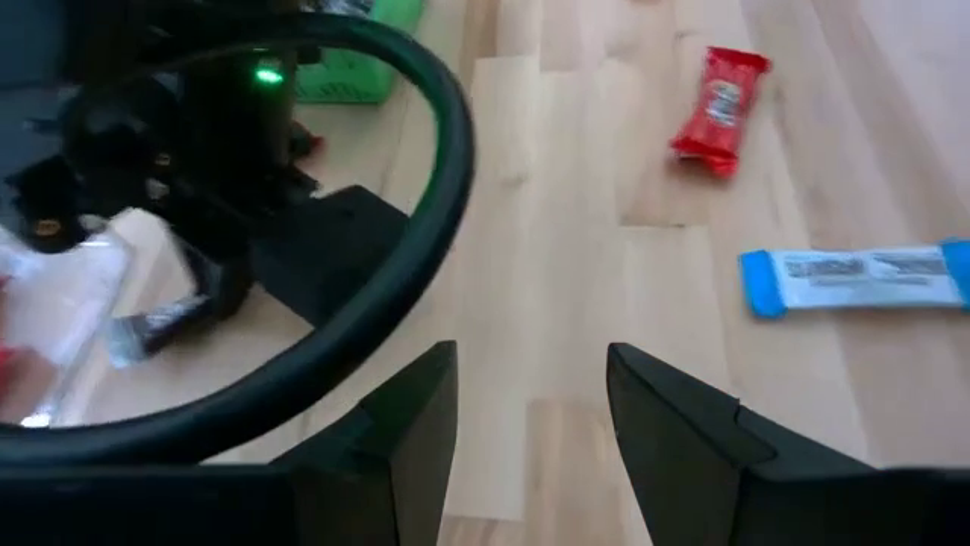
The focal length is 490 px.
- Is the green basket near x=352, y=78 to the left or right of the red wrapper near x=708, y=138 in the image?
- Left.
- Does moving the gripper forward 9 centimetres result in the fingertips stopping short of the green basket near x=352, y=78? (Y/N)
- Y.
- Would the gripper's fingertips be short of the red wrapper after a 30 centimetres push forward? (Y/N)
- N.
